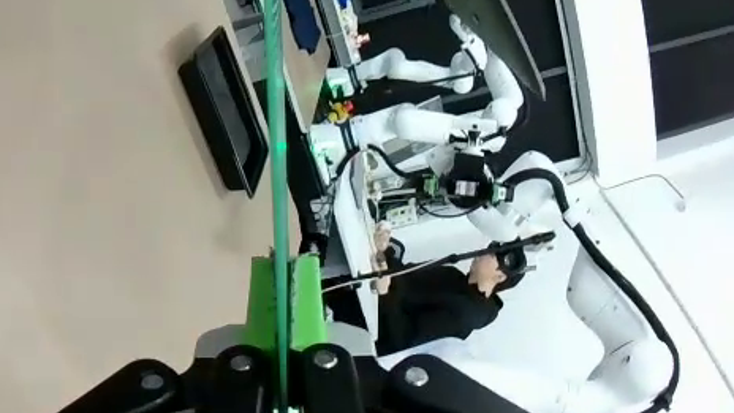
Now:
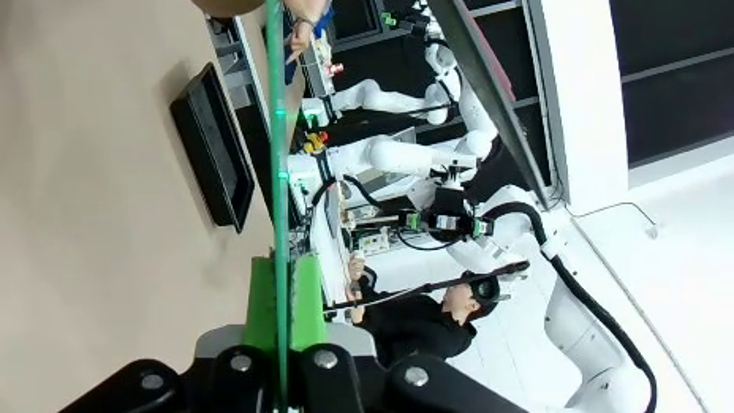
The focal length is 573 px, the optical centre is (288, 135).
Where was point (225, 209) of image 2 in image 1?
[236, 175]
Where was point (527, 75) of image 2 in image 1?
[555, 44]
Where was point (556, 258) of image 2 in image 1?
[578, 227]
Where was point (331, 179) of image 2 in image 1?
[355, 149]
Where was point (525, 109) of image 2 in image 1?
[553, 79]
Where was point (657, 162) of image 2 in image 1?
[685, 133]
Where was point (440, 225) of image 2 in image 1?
[459, 191]
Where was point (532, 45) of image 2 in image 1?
[559, 14]
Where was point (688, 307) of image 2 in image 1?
[715, 281]
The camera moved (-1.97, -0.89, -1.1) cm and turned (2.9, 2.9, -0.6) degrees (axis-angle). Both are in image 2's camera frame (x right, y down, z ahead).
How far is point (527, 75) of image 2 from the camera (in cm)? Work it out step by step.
In image 1: (555, 44)
Lens distortion: too large to triangulate
Depth by eye ~ 465.0 cm
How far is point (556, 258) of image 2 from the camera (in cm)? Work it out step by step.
In image 1: (578, 227)
Lens distortion: too large to triangulate
Depth by eye ~ 92.3 cm
